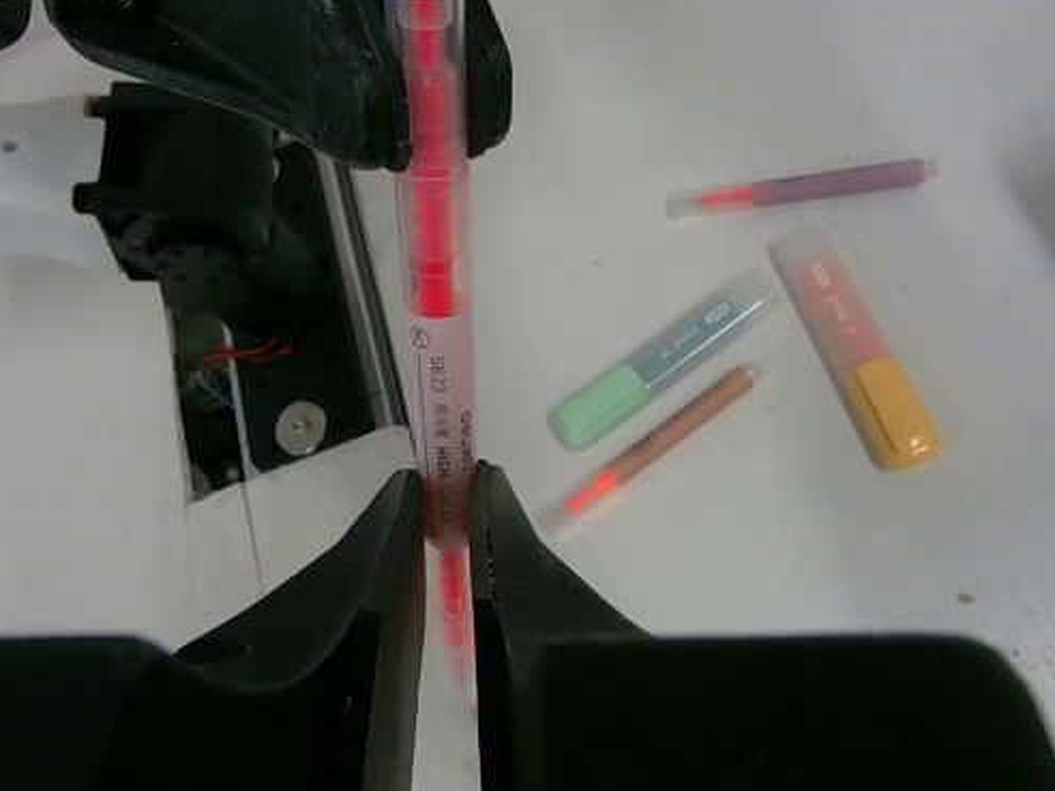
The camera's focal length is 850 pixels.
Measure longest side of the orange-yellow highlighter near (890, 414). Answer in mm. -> about 119 mm
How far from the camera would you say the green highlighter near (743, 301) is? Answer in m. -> about 0.39 m
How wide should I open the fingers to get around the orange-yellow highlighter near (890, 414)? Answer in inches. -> about 1 in
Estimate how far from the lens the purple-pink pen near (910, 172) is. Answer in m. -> about 0.39 m
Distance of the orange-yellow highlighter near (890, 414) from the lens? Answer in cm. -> about 35 cm
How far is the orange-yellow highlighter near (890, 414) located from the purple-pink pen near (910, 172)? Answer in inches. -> about 5 in
